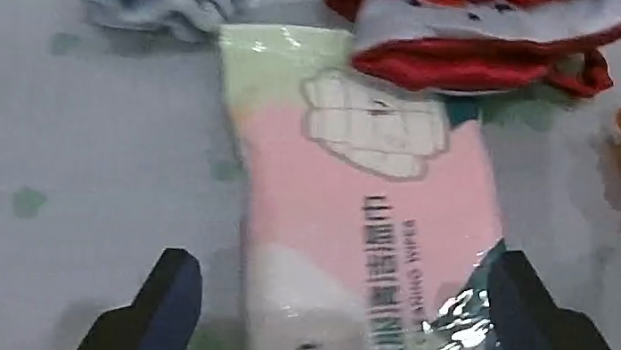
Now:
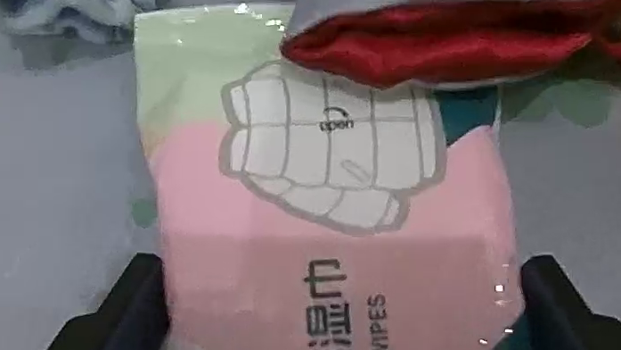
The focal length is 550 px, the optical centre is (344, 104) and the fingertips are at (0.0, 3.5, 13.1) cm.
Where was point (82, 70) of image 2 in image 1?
[166, 60]
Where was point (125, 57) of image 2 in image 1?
[207, 54]
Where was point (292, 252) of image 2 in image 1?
[353, 189]
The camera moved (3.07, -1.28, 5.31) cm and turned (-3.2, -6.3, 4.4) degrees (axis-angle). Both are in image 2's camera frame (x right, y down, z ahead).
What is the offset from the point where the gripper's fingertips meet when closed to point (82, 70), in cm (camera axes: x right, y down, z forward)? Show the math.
Match in image 1: (166, 60)
Lens distortion: too large to triangulate
Depth ≈ 14.3 cm
Right of the camera ≈ -7.4 cm
Down from the camera ≈ -1.0 cm
From the fingertips = (right, down, depth) - fingertips = (-7.4, -1.0, 14.3) - (0.0, 3.5, 13.1) = (-7.4, -4.5, 1.2) cm
Would the fingertips close on that exact spot? no
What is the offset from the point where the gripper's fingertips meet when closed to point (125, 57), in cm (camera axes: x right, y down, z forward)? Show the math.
Match in image 1: (207, 54)
Lens distortion: large, but it mostly cancels out here
With the camera's turn undone = (207, 54) rotated by (3.2, 6.3, -4.4) degrees = (265, 32)
Shift in x = 265 - 125 = 140 px
Pixels from centre = 265 - 344 = -79 px
Depth = (focal length · move right - pixels from centre · move ahead) / shift = (550 · 3.07 - (-79) · 5.31) / 140 = (1688.5 - (-419.49)) / 140 = 2107.99 / 140 = 15.1 cm
Right of the camera ≈ -6.4 cm
Down from the camera ≈ -1.4 cm
From the fingertips = (right, down, depth) - fingertips = (-6.4, -1.4, 15.1) - (0.0, 3.5, 13.1) = (-6.4, -4.9, 2.0) cm
Would the fingertips close on that exact spot? no
